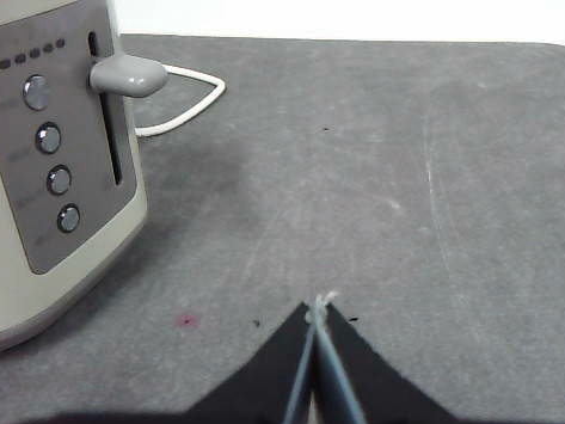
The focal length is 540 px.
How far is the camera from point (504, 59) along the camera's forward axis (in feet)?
2.200

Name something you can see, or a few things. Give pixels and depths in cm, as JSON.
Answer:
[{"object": "button", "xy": [37, 93], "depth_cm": 23.0}]

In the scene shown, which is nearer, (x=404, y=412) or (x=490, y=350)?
(x=404, y=412)

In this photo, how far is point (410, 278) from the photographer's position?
0.319 meters

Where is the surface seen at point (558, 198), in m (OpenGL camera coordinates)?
(0.207, 0.010, -0.392)

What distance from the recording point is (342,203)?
38.8 centimetres

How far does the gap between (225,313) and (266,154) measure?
18.6cm

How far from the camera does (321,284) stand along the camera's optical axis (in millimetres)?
315

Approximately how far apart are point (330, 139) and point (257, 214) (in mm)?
133

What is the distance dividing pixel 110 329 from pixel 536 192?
1.030ft

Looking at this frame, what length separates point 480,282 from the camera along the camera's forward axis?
316mm

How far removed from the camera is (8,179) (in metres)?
0.226

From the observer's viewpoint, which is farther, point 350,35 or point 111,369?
point 350,35

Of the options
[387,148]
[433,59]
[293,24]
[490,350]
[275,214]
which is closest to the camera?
[490,350]

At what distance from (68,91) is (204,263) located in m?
0.130

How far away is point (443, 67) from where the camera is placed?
0.645 metres

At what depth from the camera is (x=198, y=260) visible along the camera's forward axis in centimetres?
33.5

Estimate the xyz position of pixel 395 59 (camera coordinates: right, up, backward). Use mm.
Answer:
(143, 193, -669)
